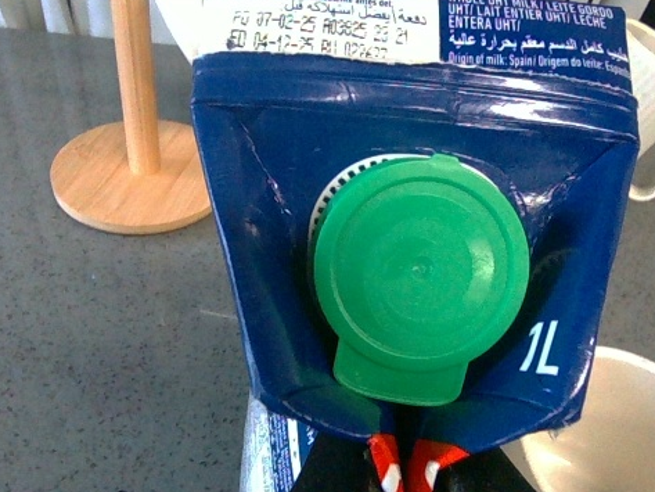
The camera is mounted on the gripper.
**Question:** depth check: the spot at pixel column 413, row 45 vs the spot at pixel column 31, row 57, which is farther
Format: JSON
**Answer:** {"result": "spot at pixel column 31, row 57"}

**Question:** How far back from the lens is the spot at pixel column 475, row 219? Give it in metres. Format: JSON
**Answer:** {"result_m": 0.074}

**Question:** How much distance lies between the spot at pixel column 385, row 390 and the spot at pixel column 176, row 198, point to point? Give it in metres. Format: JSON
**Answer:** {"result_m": 0.331}

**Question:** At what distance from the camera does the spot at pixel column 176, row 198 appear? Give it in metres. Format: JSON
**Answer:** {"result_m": 0.384}

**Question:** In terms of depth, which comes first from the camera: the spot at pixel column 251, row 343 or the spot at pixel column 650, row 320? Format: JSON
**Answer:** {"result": "spot at pixel column 251, row 343"}

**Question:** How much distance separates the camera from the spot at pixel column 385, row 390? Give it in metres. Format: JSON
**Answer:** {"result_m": 0.077}

